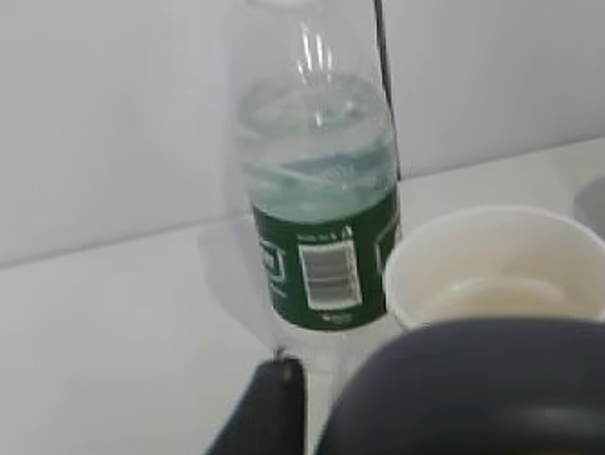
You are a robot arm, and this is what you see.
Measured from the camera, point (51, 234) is 0.455 metres away.
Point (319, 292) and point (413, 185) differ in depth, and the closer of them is point (319, 292).
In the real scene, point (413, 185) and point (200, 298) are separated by 0.131 metres, point to point.
